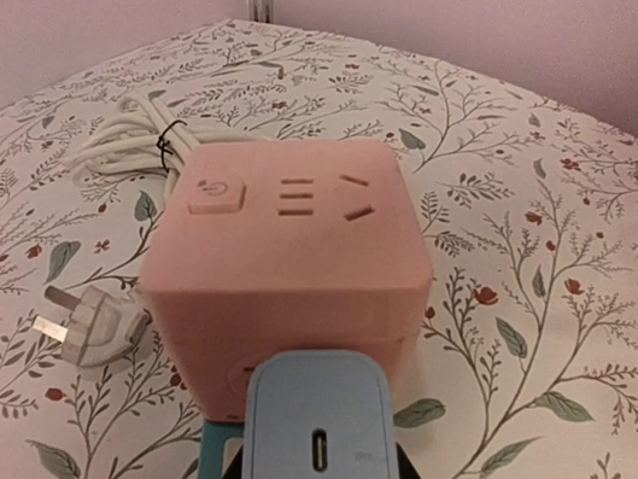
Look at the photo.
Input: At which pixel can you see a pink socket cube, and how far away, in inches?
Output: (288,251), 3 inches
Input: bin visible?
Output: No
